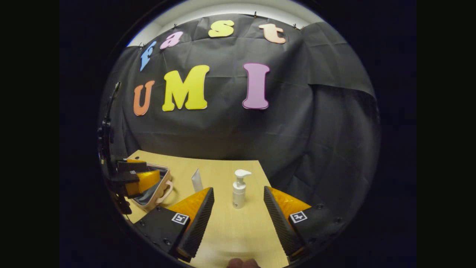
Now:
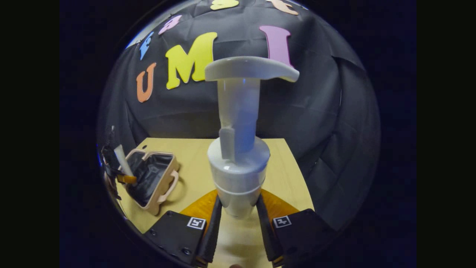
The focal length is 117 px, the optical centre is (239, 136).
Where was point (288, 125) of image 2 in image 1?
[262, 148]
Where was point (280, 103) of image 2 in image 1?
[255, 131]
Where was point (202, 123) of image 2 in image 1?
[190, 144]
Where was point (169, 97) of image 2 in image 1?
[163, 118]
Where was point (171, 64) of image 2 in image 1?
[168, 88]
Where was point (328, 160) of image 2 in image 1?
[301, 177]
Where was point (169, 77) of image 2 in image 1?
[165, 100]
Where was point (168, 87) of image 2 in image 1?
[163, 109]
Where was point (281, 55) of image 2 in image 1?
[257, 93]
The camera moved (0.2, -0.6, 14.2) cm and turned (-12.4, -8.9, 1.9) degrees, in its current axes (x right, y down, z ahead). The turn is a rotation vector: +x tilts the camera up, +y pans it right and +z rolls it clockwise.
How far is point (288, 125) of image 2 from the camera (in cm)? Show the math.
Match in image 1: (262, 148)
Lens distortion: small
With the camera's turn undone = (262, 148) rotated by (12.4, 8.9, -1.9) degrees = (282, 121)
Shift in x = 282 − 288 = -6 px, too small to triangulate
Depth ≈ 62.0 cm
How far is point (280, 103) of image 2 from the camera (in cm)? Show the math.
Match in image 1: (255, 131)
Lens distortion: too large to triangulate
Depth ≈ 55.3 cm
